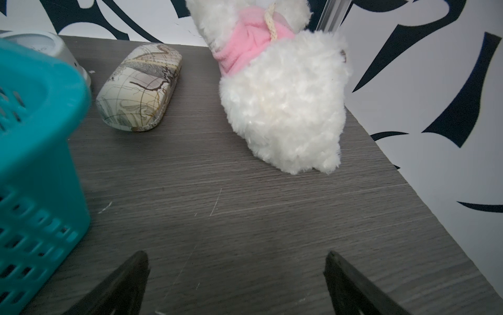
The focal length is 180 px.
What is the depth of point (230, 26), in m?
0.177
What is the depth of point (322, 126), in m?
0.139
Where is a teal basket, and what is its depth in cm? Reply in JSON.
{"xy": [44, 91], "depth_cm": 7.6}
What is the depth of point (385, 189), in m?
0.204
